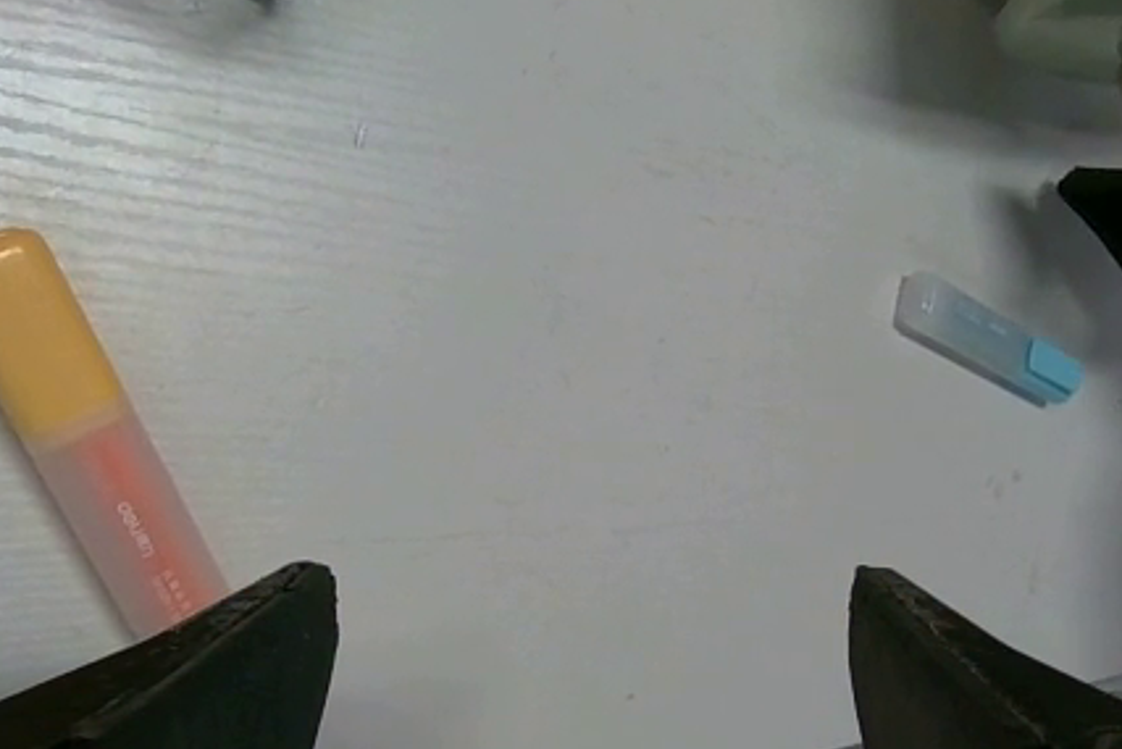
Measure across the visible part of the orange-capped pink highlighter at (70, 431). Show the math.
True span ≈ 2.3 cm
Endpoints: (29, 453), (126, 402)
Apparent span = √((126 - 29)² + (453 - 402)²) = 110 px
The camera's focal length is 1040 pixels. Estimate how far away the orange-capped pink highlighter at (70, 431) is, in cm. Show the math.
Depth = focal length · true span / apparent span = 1040 · 2.3 / 110 = 21.7 cm
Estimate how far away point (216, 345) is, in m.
0.257
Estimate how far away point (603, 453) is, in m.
0.331
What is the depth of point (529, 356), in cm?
31.2
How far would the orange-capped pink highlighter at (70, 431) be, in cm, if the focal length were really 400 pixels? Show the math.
Depth = focal length · true span / apparent span = 400 · 2.3 / 110 = 8.4 cm
